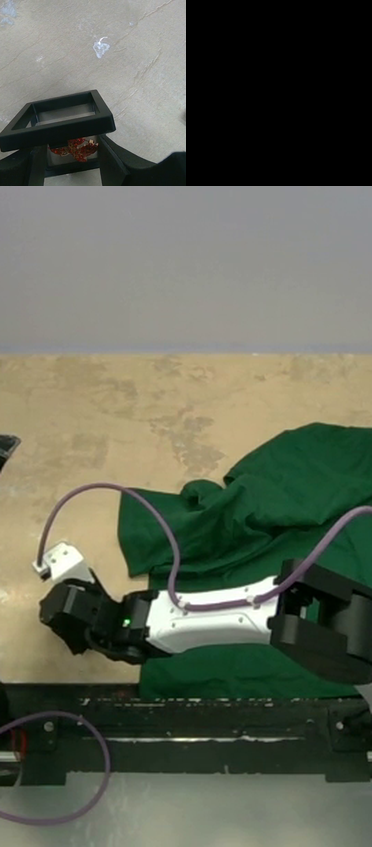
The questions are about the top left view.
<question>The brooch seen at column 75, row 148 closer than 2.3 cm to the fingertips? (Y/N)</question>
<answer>Y</answer>
